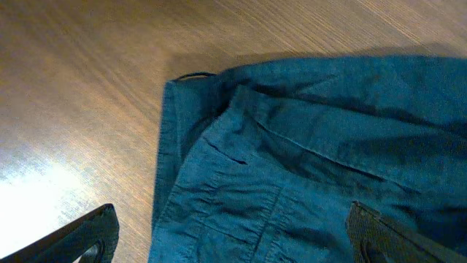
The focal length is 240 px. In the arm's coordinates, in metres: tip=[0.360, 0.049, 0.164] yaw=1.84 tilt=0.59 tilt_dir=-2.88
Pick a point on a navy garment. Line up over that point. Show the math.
Navy garment: pixel (299, 136)
Where the gripper would land: (231, 182)
Gap right in the image ≈ 0.078 m
Gap up in the image ≈ 0.053 m
Image right, in the arm's axes = (cos(yaw), sin(yaw)) = (cos(1.84), sin(1.84)) = (-0.266, 0.964)
Image up, in the arm's axes = (-sin(yaw), cos(yaw)) = (-0.964, -0.266)
Move = gap right * image right + gap up * image up = 0.078 * (-0.266, 0.964) + 0.053 * (-0.964, -0.266) = (-0.072, 0.061) m
New position = tip + move = (0.360, 0.049) + (-0.072, 0.061) = (0.288, 0.110) m
Distance to move = sqrt((-0.072)^2 + 0.061^2) = 0.094 m
Lined up already (within 0.02 m)? 0.094 >= 0.02, so no
